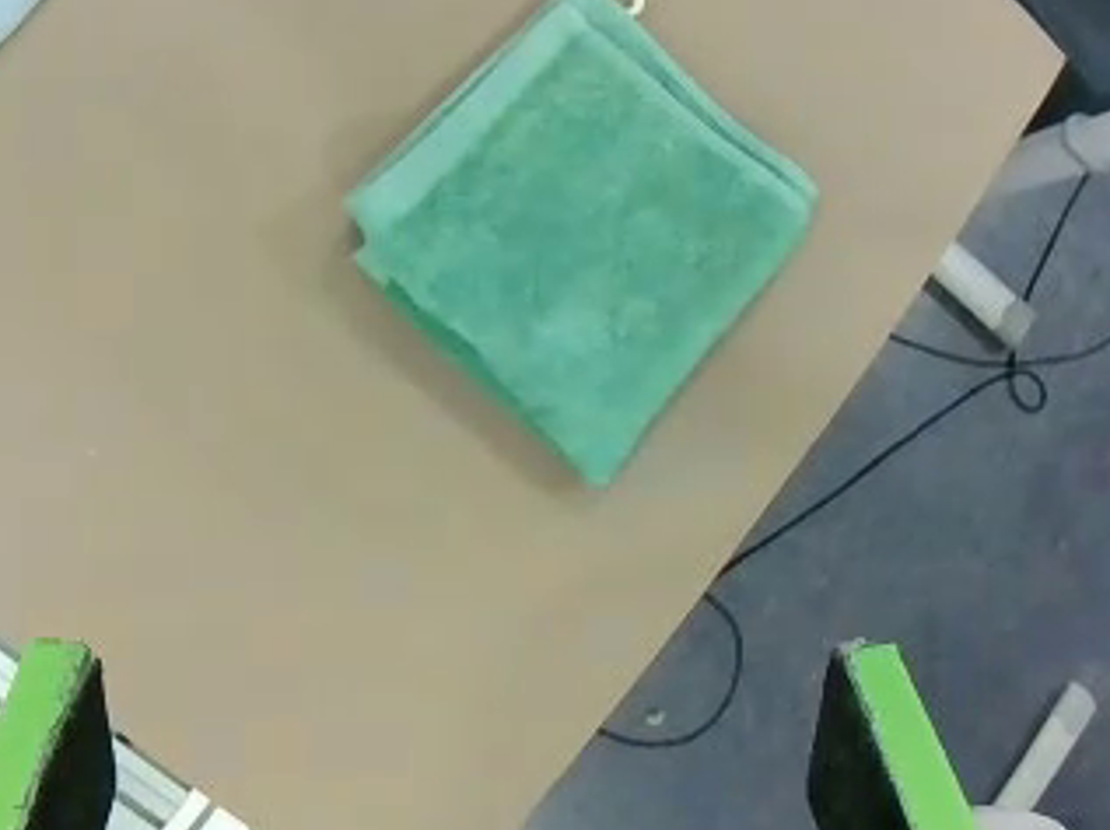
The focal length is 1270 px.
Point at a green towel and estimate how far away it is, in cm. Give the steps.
Position in the image: (583, 218)
Opposite edges: (449, 102), (713, 343)
Apparent span = sqrt((713 - 449)**2 + (343 - 102)**2) = 357 px
Actual span ~ 16.7 cm
Depth = focal length * actual span / apparent span = 1270 * 16.7 / 357 = 59.4 cm
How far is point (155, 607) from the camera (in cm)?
56.5
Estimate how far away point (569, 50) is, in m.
0.602
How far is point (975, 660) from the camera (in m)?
1.576
